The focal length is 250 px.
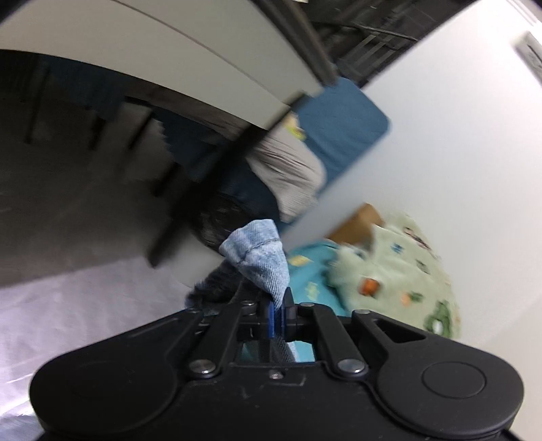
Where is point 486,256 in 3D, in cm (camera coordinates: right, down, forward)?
(101.0, 11.6, 90.2)

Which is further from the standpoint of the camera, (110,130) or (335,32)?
(335,32)

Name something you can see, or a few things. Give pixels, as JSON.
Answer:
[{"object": "denim garment", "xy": [258, 253]}]

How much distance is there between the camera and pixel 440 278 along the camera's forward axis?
703 millimetres

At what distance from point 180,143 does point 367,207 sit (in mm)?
793

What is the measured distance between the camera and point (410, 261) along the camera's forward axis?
0.699 m

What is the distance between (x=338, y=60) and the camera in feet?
3.549

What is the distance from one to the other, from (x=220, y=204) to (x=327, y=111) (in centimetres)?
61.8

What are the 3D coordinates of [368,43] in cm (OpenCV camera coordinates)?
(48.8, -100.9, 99.8)

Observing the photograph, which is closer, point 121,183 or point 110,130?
point 121,183

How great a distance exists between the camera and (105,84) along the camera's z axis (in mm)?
565

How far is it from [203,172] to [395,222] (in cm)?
75.1

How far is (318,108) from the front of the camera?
3.218ft

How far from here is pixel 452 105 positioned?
83.7 centimetres

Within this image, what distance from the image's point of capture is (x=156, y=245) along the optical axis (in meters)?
0.691

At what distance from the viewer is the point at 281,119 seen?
0.493 metres

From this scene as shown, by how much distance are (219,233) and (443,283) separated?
735 millimetres

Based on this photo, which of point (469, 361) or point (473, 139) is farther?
point (473, 139)
